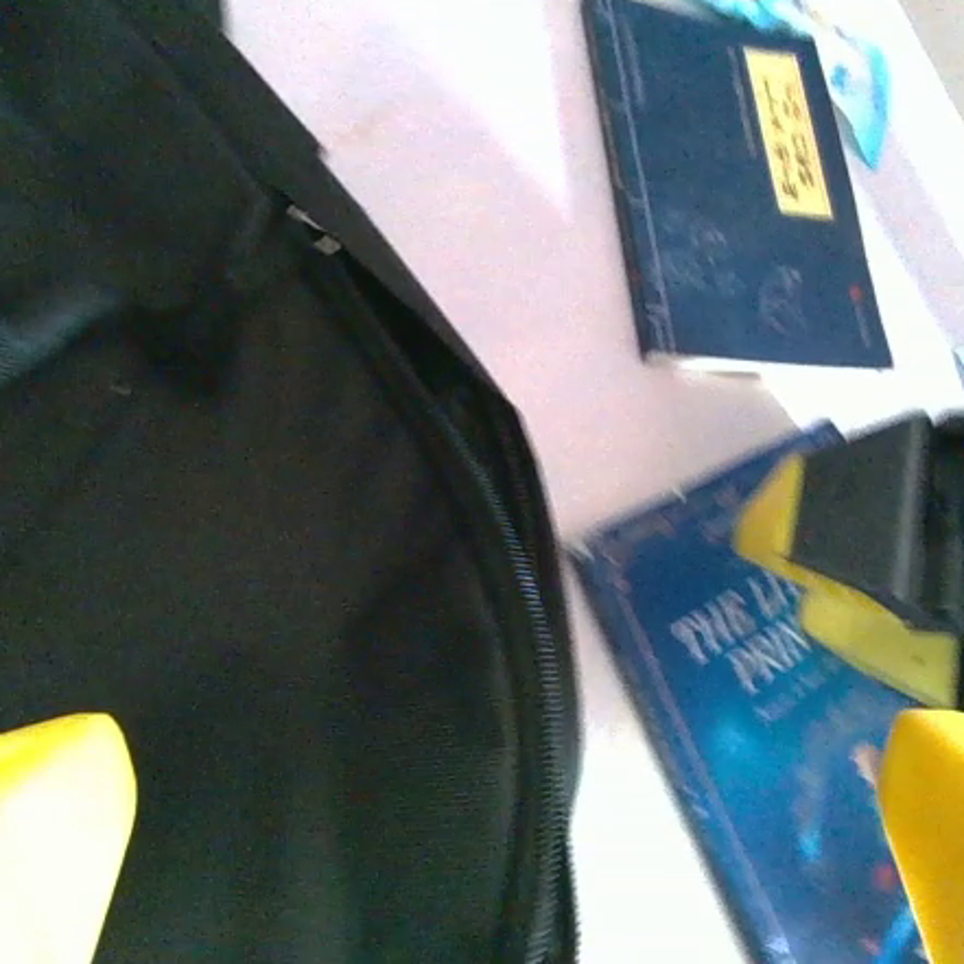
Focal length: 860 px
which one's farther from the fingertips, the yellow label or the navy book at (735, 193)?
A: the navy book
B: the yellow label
B
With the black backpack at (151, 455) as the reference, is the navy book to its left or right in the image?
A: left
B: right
B
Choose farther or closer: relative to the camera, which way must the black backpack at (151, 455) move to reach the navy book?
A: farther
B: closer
A
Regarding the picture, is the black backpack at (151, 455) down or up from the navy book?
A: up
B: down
B
